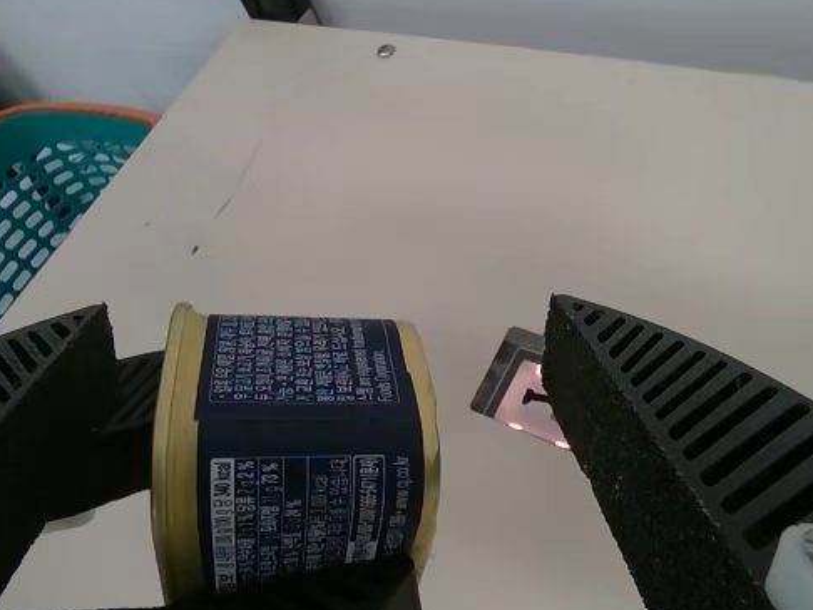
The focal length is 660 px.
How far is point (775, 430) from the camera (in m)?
0.079
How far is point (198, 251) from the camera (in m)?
0.462
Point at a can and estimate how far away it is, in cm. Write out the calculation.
Pixel: (303, 443)
Opposite edges: (154, 457), (439, 457)
Apparent span = 439 - 154 = 285 px
True span ≈ 5.2 cm
Distance = focal length * true span / apparent span = 660 * 5.2 / 285 = 12.0 cm
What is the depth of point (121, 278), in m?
0.472
